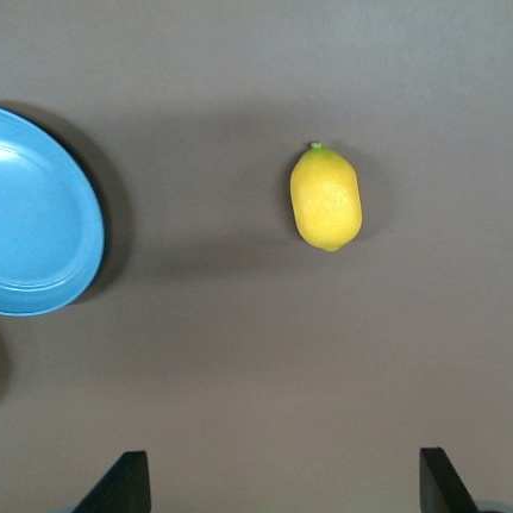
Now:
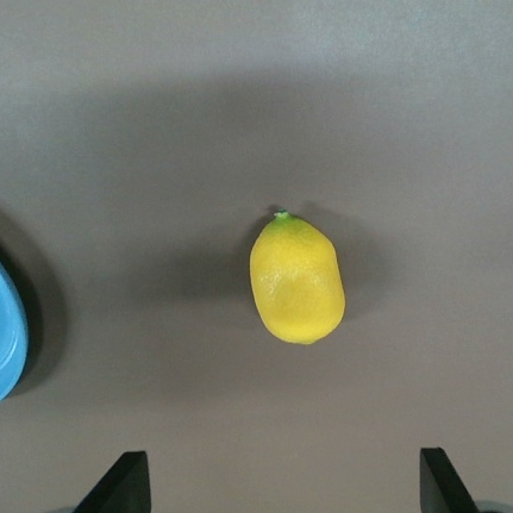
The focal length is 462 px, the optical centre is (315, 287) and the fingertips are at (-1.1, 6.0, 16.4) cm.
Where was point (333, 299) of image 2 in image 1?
[355, 210]
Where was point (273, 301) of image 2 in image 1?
[309, 209]
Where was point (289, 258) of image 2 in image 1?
[324, 175]
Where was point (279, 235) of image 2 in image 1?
[315, 158]
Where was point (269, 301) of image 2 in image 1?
[306, 209]
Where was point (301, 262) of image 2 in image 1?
[333, 177]
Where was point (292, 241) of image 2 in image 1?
[326, 162]
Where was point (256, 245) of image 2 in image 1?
[297, 167]
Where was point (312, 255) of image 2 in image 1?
[341, 173]
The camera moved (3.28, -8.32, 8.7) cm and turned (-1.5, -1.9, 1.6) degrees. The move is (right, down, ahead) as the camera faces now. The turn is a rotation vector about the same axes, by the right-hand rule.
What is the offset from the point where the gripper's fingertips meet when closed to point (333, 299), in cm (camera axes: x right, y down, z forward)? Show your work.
Match in image 1: (355, 210)
Lens distortion: small
Without the rotation = (355, 210) rotated by (1.5, 1.9, -1.6) degrees = (368, 196)
Parallax in y = 196 - 299 = -103 px
Pixels from centre = 196 - 287 = -91 px
Depth = (focal length * move down - pixels from centre * move ahead) / parallax = (462 * (-8.32) - (-91) * 8.7) / (-103) = (-3843.84 - (-791.7)) / (-103) = -3052.14 / (-103) = 29.6 cm
Right of the camera = (x - centre x) * depth / focal length = (333 - 315) * 29.6 / 462 = 1.2 cm
Down from the camera = (y - centre y) * depth / focal length = (299 - 287) * 29.6 / 462 = 0.8 cm
Offset = (right, down, depth) - fingertips = (1.2, 0.8, 29.6) - (-1.1, 6.0, 16.4) = (2.3, -5.2, 13.2) cm
Would closing now pinch that exact spot? no
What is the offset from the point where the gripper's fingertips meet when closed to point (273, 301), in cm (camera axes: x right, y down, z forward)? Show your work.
Match in image 1: (309, 209)
Lens distortion: small
Without the rotation = (309, 209) rotated by (1.5, 1.9, -1.6) degrees = (322, 196)
Parallax in y = 196 - 301 = -105 px
Pixels from centre = 196 - 287 = -91 px
Depth = (focal length * move down - pixels from centre * move ahead) / parallax = (462 * (-8.32) - (-91) * 8.7) / (-105) = (-3843.84 - (-791.7)) / (-105) = -3052.14 / (-105) = 29.1 cm
Right of the camera = (x - centre x) * depth / focal length = (273 - 315) * 29.1 / 462 = -2.6 cm
Down from the camera = (y - centre y) * depth / focal length = (301 - 287) * 29.1 / 462 = 0.9 cm
Offset = (right, down, depth) - fingertips = (-2.6, 0.9, 29.1) - (-1.1, 6.0, 16.4) = (-1.5, -5.1, 12.7) cm
Would closing now pinch that exact spot? no
